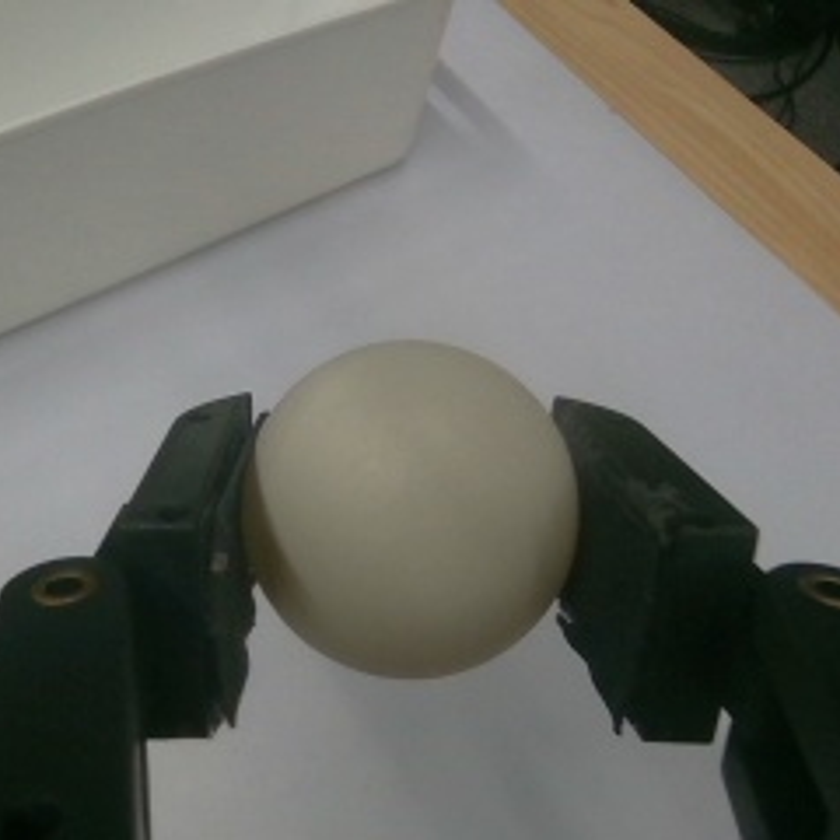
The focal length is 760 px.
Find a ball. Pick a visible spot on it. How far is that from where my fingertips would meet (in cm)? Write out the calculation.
Where the fingertips would meet: at (384, 463), depth ≈ 11.2 cm
Ball: at (407, 509), depth ≈ 8.1 cm
Forward = object depth - fingertip depth = 8.1 - 11.2 = -3.1 cm
Right of the fingertips ≈ 0.0 cm
Down from the fingertips ≈ 0.3 cm
Total distance = sqrt(forward^2 + right^2 + down^2) = sqrt((-3.1)^2 + 0.0^2 + 0.3^2) = 3.1 cm
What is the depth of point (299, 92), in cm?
26.8
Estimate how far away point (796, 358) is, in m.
0.32
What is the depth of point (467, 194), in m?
0.35
